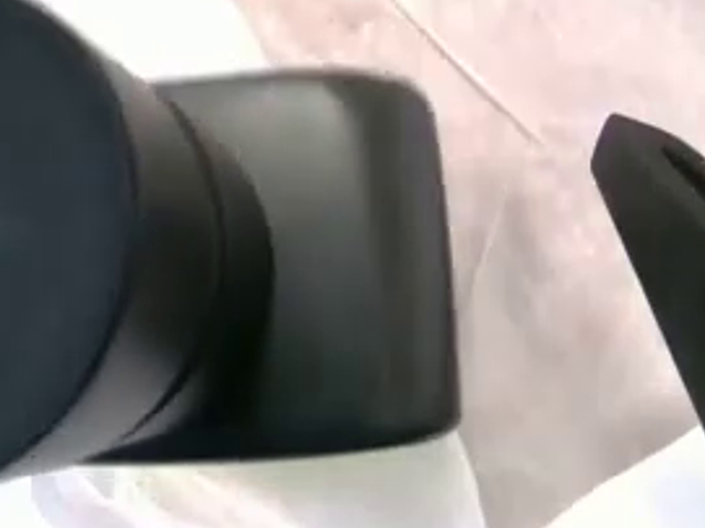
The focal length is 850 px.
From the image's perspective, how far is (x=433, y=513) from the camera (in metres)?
0.165

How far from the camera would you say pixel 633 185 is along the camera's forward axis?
0.114m

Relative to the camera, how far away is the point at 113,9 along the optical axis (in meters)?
0.164

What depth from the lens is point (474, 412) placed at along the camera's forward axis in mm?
168

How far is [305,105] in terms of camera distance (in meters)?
0.086

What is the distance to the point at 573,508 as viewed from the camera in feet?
0.533

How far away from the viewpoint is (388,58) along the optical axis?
0.177 meters

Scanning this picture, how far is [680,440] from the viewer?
16.3cm
